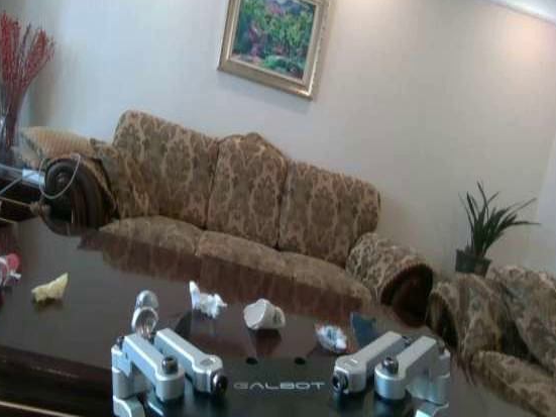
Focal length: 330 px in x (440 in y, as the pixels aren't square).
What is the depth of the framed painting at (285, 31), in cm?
267.7
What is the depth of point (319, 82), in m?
2.748
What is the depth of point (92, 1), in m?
2.588
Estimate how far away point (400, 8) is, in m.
2.739
